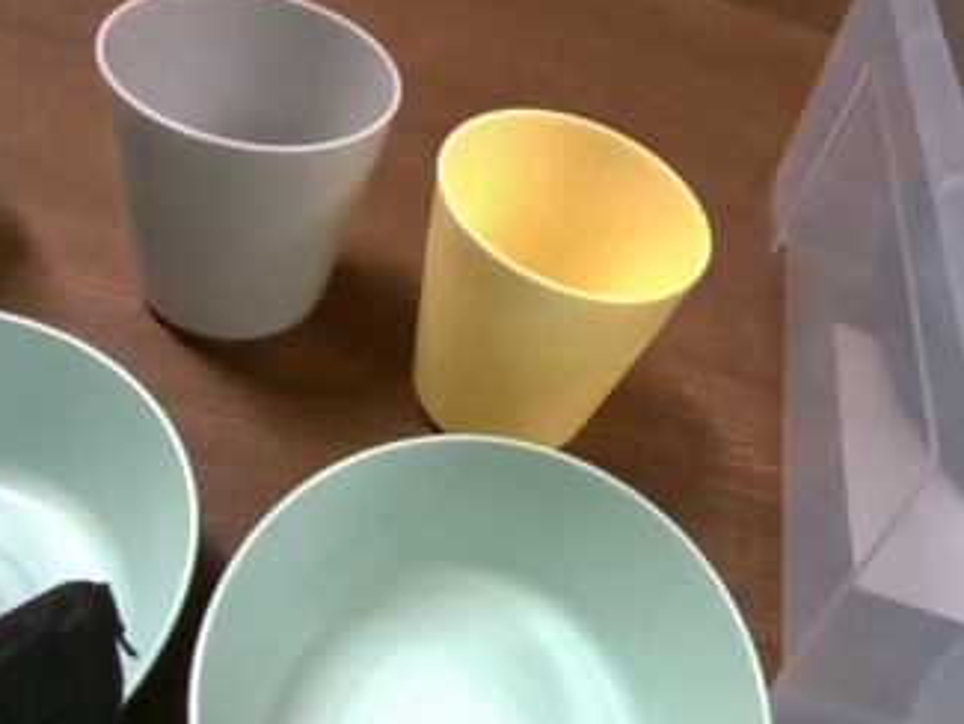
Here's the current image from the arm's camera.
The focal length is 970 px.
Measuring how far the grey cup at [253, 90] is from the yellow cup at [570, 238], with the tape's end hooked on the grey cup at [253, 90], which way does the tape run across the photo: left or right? right
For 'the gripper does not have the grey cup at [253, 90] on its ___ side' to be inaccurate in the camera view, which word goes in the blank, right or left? left
